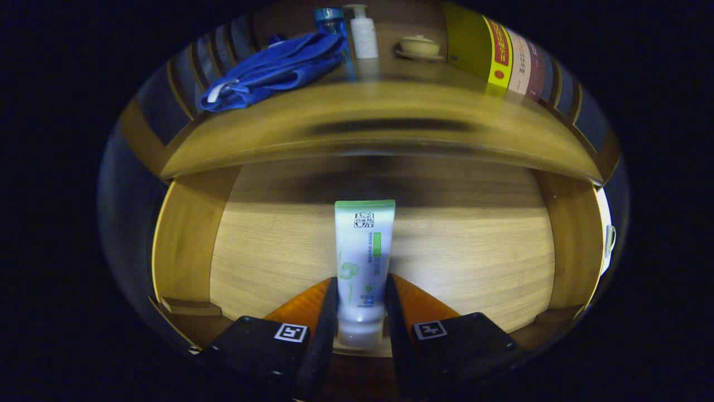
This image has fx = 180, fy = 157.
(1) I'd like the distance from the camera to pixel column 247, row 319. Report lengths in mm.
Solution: 60 millimetres
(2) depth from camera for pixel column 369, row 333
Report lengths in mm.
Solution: 104 millimetres
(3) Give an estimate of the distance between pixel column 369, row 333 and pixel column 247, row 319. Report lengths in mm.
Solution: 88 millimetres
